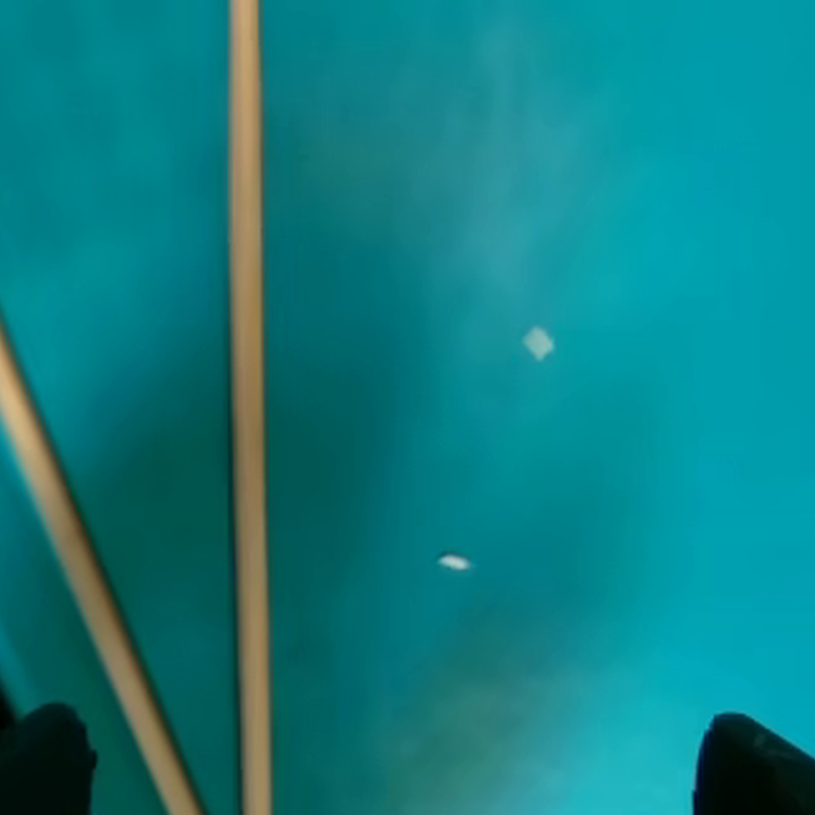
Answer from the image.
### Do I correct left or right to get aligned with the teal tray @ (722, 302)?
Right

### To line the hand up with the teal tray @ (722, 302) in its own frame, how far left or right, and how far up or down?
Right 7.2 cm, up 2.4 cm

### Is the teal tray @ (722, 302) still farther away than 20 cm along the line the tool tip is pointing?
No

